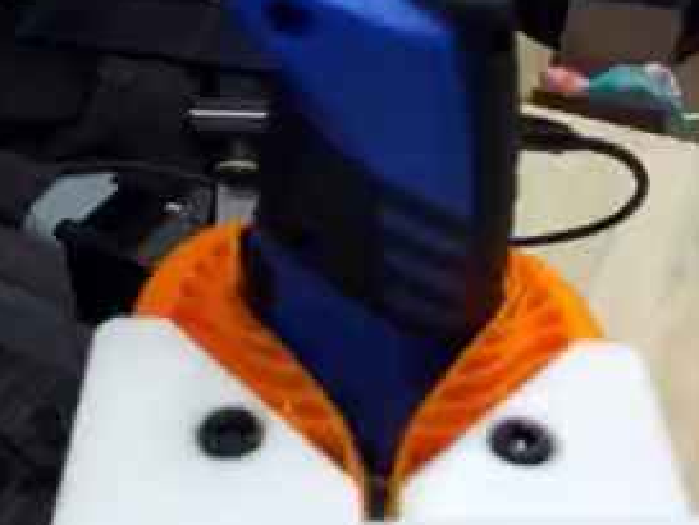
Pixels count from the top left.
**Question:** What margin of depth does point 152,103 have over point 24,308? Tell me briefly.
**Answer:** By about 1940 millimetres.

**Question:** camera to point 638,116 distance pls
Tell me briefly.
**Answer:** Roughly 1019 millimetres from the viewpoint.

**Question:** Give me the range from the camera to point 651,180. Tell me briefly.
**Answer:** The camera is 853 millimetres from point 651,180.

